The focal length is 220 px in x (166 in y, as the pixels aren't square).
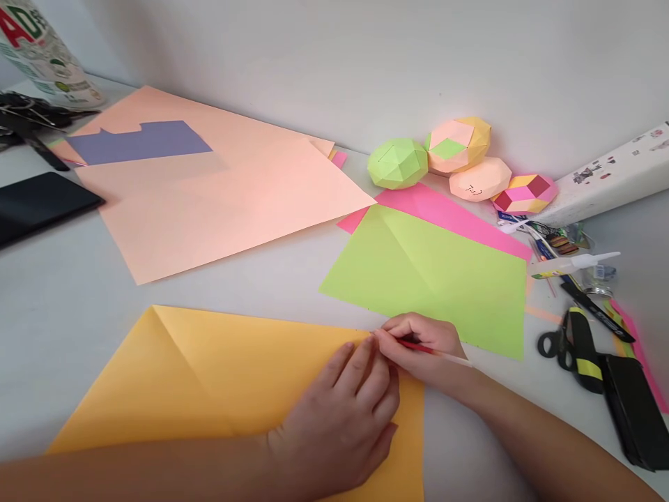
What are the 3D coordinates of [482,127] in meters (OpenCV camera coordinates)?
(0.198, -0.219, 0.283)

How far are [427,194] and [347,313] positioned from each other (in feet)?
1.008

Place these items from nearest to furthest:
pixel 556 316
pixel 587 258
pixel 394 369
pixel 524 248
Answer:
pixel 394 369
pixel 587 258
pixel 556 316
pixel 524 248

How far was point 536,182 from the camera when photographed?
13.17 inches

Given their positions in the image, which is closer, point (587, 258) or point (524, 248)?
point (587, 258)

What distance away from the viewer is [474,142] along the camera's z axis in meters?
0.285

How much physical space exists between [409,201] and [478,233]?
0.460 ft

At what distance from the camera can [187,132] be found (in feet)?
1.149

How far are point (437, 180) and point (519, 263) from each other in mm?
245

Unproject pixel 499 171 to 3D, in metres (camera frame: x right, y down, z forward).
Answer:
(0.260, -0.167, 0.329)

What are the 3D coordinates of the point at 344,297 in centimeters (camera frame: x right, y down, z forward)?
(1.3, 7.6, 27.1)

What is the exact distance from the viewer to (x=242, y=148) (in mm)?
350

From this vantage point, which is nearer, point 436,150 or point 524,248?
point 436,150

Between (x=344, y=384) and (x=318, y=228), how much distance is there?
0.237m

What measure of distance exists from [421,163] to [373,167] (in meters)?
0.070

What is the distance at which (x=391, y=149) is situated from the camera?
305 millimetres

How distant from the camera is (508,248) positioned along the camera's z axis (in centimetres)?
36.1

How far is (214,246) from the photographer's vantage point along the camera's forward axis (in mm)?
270

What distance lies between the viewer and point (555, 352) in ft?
0.905

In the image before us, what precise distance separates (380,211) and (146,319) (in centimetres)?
32.7

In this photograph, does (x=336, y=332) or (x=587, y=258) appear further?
(x=587, y=258)

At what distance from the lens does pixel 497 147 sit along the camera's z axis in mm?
373

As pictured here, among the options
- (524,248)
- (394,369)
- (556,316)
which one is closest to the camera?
(394,369)
